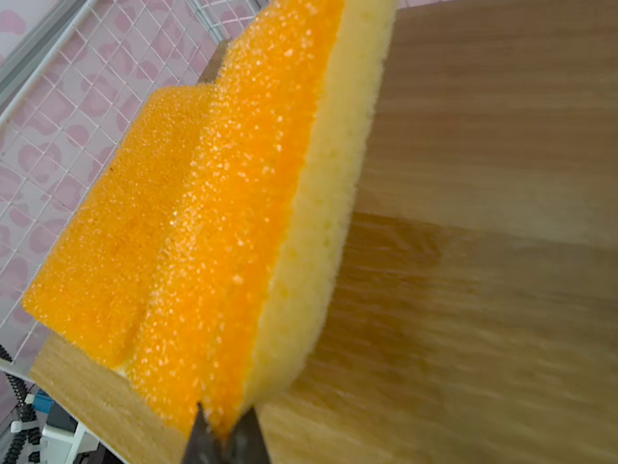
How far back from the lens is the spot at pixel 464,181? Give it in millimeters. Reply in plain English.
From the lens, the spot at pixel 464,181 is about 144 mm away.

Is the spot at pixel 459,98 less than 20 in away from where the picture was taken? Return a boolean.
True

